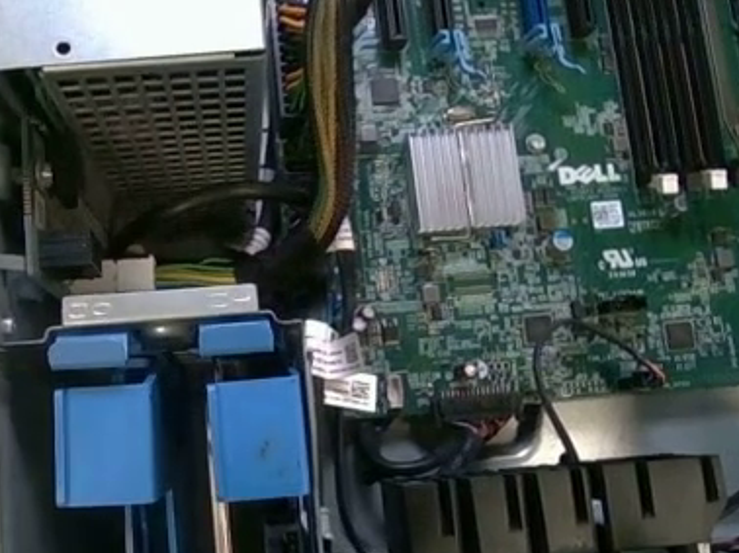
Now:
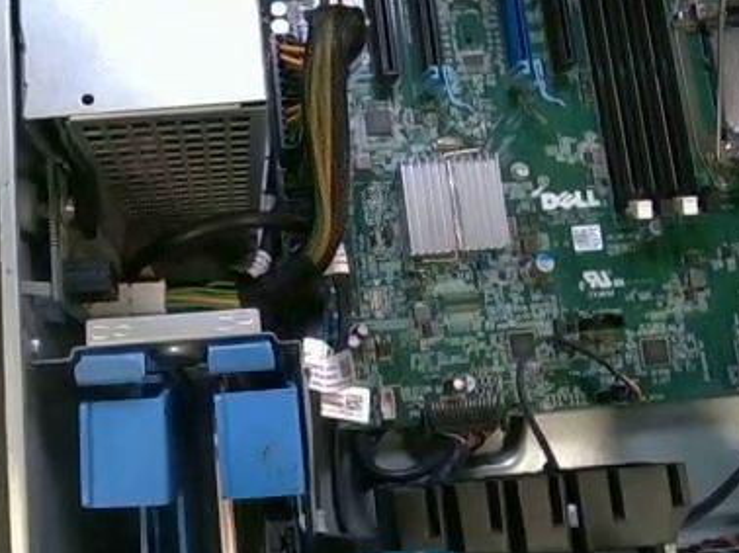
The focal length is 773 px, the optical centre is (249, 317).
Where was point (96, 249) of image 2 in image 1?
[77, 219]
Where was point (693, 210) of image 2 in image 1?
[721, 184]
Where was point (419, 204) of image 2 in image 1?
[428, 177]
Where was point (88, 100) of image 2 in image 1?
[64, 49]
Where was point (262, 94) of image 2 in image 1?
[260, 46]
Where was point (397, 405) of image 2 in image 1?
[405, 392]
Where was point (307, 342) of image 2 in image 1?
[310, 325]
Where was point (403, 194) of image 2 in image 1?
[411, 167]
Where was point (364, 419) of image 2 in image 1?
[371, 407]
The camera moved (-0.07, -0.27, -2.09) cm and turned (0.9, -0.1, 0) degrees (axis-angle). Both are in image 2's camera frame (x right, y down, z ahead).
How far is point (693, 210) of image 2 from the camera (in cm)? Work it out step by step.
Match in image 1: (721, 184)
Lens distortion: small
Without the rotation = (721, 184) rotated by (-0.9, 0.1, 0) degrees = (722, 196)
Disparity in x = 722 - 693 = 29 px
Pixels from centre = 722 - 249 = 473 px
Depth = (focal length * move right - pixels from centre * move ahead) / disparity = (773 * (-0.07) - 473 * (-2.09)) / 29 = (-54.11 - (-988.57)) / 29 = 934.46 / 29 = 32.2 cm
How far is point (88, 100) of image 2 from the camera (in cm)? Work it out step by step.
Match in image 1: (64, 49)
Lens distortion: small
Without the rotation = (64, 49) rotated by (-0.9, 0.1, 0) degrees = (66, 63)
Disparity in y = 63 - 100 = -37 px
Pixels from centre = 63 - 317 = -254 px
Depth = (focal length * move down - pixels from centre * move ahead) / disparity = (773 * (-0.27) - (-254) * (-2.09)) / (-37) = (-208.71 - 530.86) / (-37) = -739.57 / (-37) = 20.0 cm
